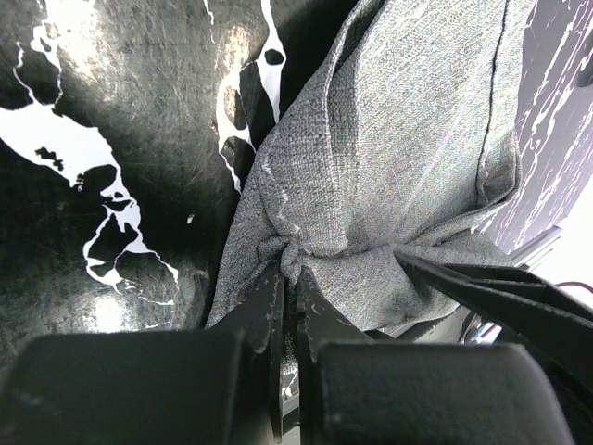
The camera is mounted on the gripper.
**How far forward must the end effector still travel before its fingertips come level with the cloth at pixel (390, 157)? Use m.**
0.057 m

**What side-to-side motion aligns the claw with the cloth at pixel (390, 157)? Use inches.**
right 1.8 in

